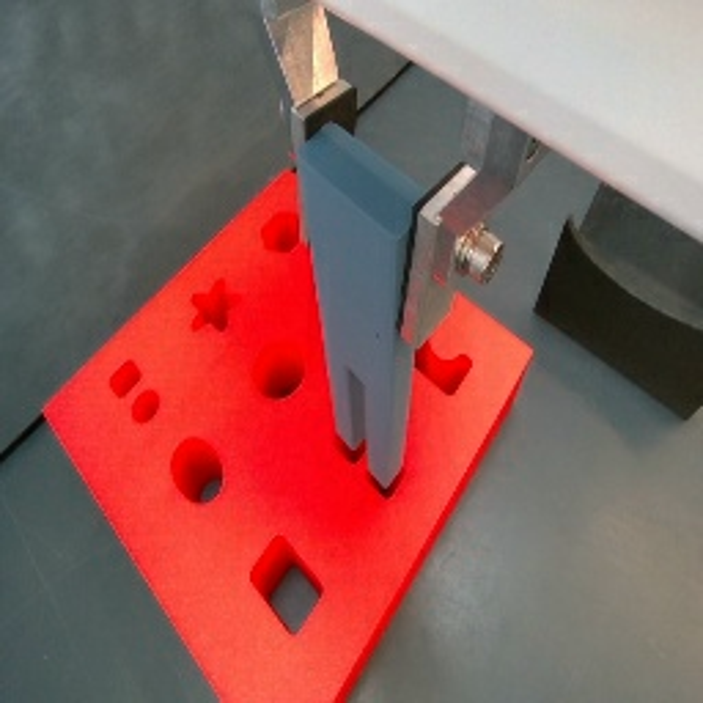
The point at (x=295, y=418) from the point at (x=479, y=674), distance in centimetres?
15.3
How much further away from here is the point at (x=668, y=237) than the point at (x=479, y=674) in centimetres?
9.2
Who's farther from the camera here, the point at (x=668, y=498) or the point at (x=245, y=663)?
point at (x=668, y=498)
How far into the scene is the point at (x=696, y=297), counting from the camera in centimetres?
33.1
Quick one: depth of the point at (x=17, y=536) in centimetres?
29.7
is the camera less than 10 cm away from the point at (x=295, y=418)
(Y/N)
N.
